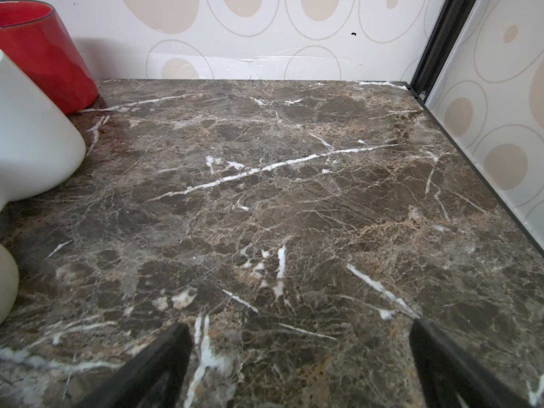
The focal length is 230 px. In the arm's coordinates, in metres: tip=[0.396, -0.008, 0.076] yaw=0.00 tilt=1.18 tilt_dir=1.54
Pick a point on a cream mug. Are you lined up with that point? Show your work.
Cream mug: pixel (30, 148)
Going straight down, the gripper lands at: (292, 359)
Offset right in the image ≈ -0.209 m
Offset up in the image ≈ 0.127 m
Image right, in the arm's axes = (cos(yaw), sin(yaw)) = (cos(0.00), sin(0.00)) = (1.000, 0.000)
Image up, in the arm's axes = (-sin(yaw), cos(yaw)) = (0.000, 1.000)
Move = offset right · image right + offset up · image up = -0.209 · (1.000, 0.000) + 0.127 · (0.000, 1.000) = (-0.209, 0.127) m
Goal = tip + move = (0.396, -0.008) + (-0.209, 0.127) = (0.187, 0.119) m
Distance to move = √((-0.209)² + 0.127²) = 0.245 m
Lined up (within 0.02 m)? 0.245 ≥ 0.02, so no
